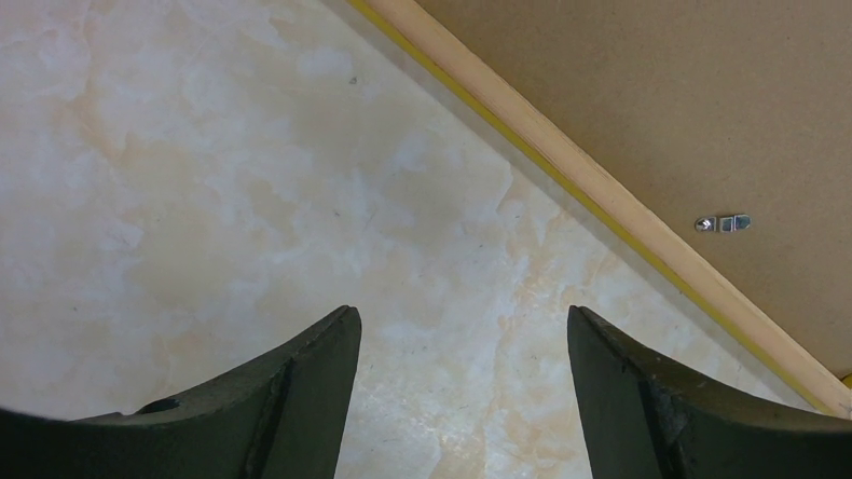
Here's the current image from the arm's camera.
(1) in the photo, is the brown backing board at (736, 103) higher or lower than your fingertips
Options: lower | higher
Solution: higher
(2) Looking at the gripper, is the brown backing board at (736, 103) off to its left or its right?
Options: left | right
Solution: right
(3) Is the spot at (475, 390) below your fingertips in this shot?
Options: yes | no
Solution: yes
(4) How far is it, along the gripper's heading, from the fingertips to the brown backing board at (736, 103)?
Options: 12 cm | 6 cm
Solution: 12 cm
